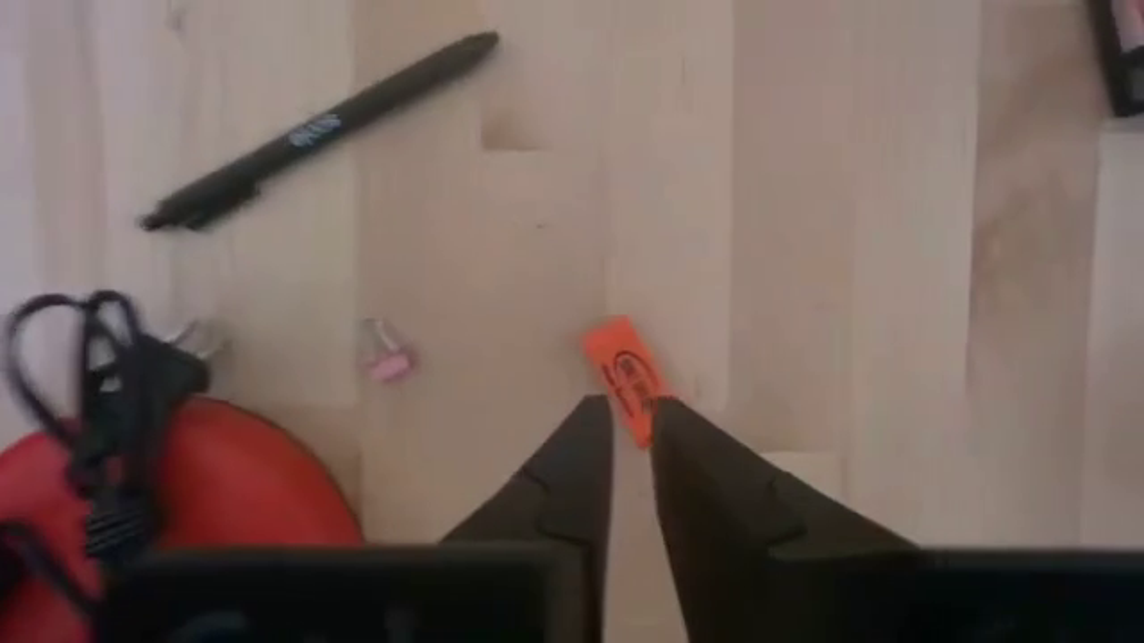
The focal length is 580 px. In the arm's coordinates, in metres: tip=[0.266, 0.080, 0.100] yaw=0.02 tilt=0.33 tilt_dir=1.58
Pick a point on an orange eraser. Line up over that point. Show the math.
Orange eraser: at (621, 358)
Going straight down, the gripper lands at: (597, 361)
Error right in the picture ≈ 0.009 m
Error up in the picture ≈ 0.002 m
Picture right, in the arm's axes = (cos(yaw), sin(yaw)) = (cos(0.02), sin(0.02)) = (1.000, 0.020)
Picture up, in the arm's axes = (-sin(yaw), cos(yaw)) = (-0.020, 1.000)
Move = error right × picture right + error up × picture up = 0.009 × (1.000, 0.020) + 0.002 × (-0.020, 1.000) = (0.009, 0.002) m
Goal = tip + move = (0.266, 0.080) + (0.009, 0.002) = (0.275, 0.082) m
Distance to move = √(0.009² + 0.002²) = 0.009 m
Lined up before moving (within 0.02 m)? 0.009 < 0.02, so yes
